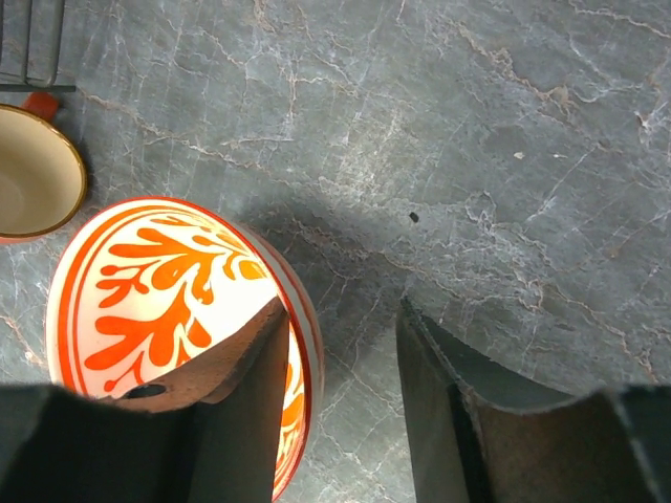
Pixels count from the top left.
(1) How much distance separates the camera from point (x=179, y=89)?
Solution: The depth is 21.2 centimeters.
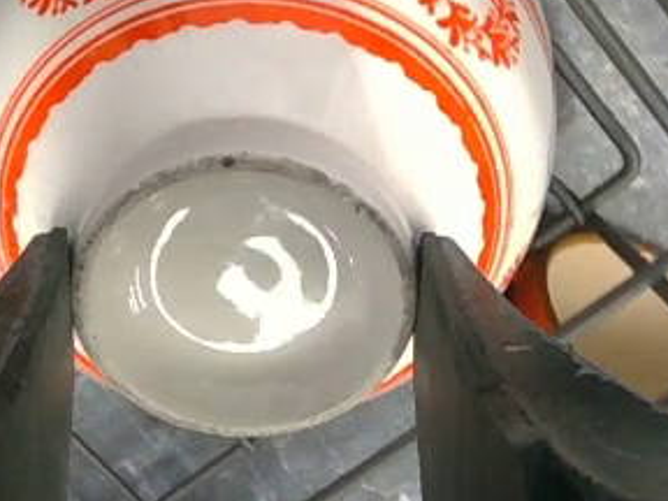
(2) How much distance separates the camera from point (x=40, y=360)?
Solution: The depth is 9.6 centimeters.
